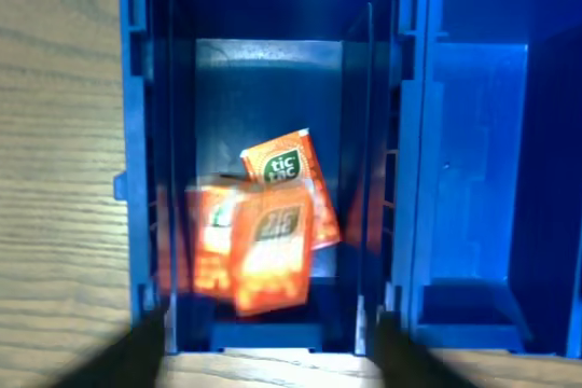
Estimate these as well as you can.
Q1. from the fingertips, is the orange packet at (x=274, y=221) under 1.2 in away
Write 1 for yes and 0 for no.
A1. 0

